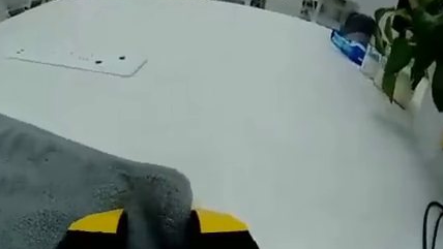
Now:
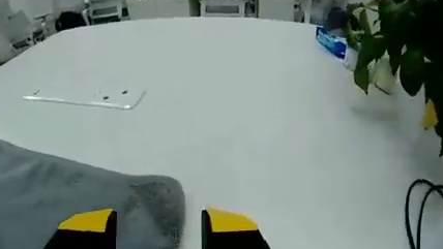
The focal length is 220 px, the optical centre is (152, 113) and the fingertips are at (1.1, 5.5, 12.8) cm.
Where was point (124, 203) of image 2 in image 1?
[110, 192]
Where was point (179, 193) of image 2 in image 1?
[187, 192]
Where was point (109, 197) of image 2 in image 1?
[90, 184]
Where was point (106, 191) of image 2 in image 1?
[87, 176]
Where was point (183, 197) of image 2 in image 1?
[191, 196]
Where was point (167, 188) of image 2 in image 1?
[171, 182]
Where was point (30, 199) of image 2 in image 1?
out of view
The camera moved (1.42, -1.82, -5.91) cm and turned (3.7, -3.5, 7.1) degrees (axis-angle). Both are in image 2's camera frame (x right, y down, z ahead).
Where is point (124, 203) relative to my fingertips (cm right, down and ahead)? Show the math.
Same point in image 1: (110, 192)
Lens distortion: too large to triangulate
Depth ≈ 20.1 cm
Right of the camera ≈ -2.7 cm
Down from the camera ≈ 8.8 cm
Offset = (right, down, depth) − fingertips = (-2.7, 8.8, 20.1) − (1.1, 5.5, 12.8) = (-3.8, 3.3, 7.3) cm
Between the fingers? no
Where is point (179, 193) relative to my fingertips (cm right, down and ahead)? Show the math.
Same point in image 1: (187, 192)
Lens distortion: small
With the camera's turn undone = (187, 192) rotated by (-3.7, 3.5, -7.1) degrees = (213, 204)
Disparity in x = 213 − 179 = 34 px
Pixels from centre = 213 − 152 = 61 px
Depth = (focal length × move right − pixels from centre × move ahead) ÷ disparity = (220 × 1.42 − 61 × (-5.91)) ÷ 34 = (312.4 − (-360.51)) ÷ 34 = 672.91 ÷ 34 = 19.8 cm
Right of the camera ≈ 2.6 cm
Down from the camera ≈ 7.6 cm
Offset = (right, down, depth) − fingertips = (2.6, 7.6, 19.8) − (1.1, 5.5, 12.8) = (1.5, 2.1, 7.0) cm
Between the fingers? no
